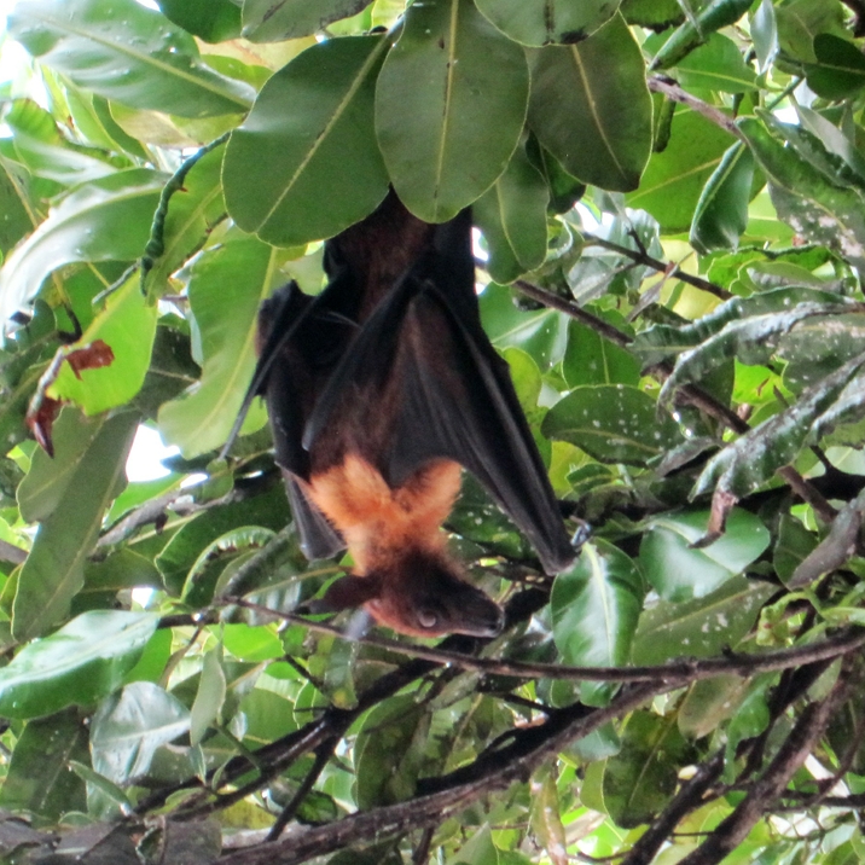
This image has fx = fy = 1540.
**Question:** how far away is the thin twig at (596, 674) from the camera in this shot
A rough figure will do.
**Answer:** About 67 cm

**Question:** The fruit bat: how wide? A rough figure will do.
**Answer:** About 15 cm

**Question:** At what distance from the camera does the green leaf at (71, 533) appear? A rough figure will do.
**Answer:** About 76 cm

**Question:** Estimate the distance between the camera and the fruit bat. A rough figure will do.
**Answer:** About 87 cm

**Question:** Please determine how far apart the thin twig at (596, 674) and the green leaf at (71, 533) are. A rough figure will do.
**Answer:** About 27 cm

